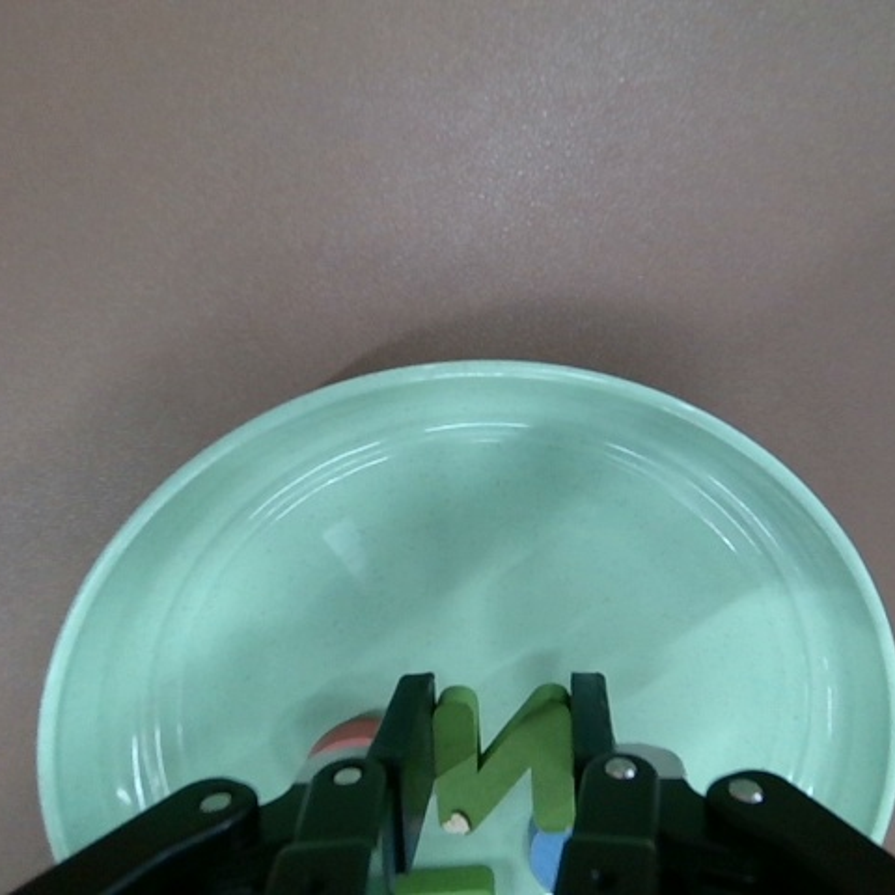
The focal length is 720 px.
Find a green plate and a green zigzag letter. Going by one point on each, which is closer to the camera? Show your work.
Green plate: pixel (496, 526), depth ≈ 17.5 cm
Green zigzag letter: pixel (534, 744), depth ≈ 14.4 cm
Depths: 14.4 < 17.5
Closer: green zigzag letter
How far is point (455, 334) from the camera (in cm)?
16.8
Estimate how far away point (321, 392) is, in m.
0.142
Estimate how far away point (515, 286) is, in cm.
16.6
